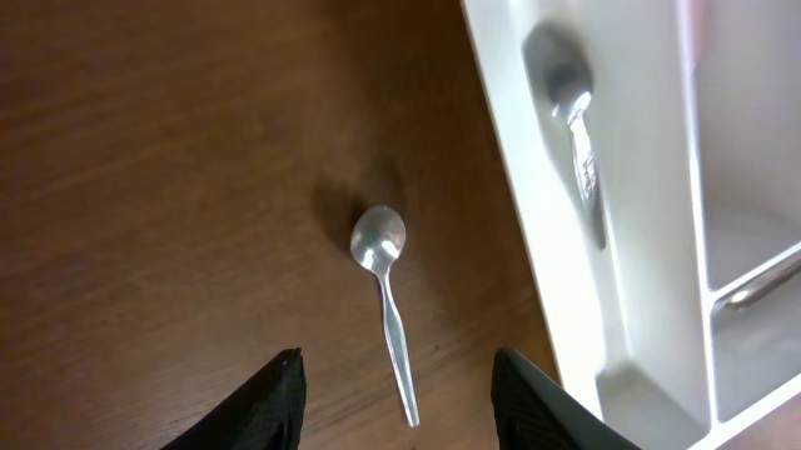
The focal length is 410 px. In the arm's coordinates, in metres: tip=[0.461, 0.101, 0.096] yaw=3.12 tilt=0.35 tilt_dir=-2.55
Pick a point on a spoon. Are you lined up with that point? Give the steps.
Spoon: pixel (379, 230)
Where the gripper would land: (336, 241)
Gap right in the image ≈ 0.020 m
Gap up in the image ≈ 0.005 m
Image right, in the arm's axes = (cos(yaw), sin(yaw)) = (cos(3.12), sin(3.12)) = (-1.000, 0.022)
Image up, in the arm's axes = (-sin(yaw), cos(yaw)) = (-0.022, -1.000)
Move = gap right · image right + gap up · image up = 0.020 · (-1.000, 0.022) + 0.005 · (-0.022, -1.000) = (-0.020, -0.005) m
New position = tip + move = (0.461, 0.101) + (-0.020, -0.005) = (0.441, 0.096) m
Distance to move = √((-0.020)² + (-0.005)²) = 0.021 m
Lined up (within 0.02 m)? 0.021 ≥ 0.02, so no
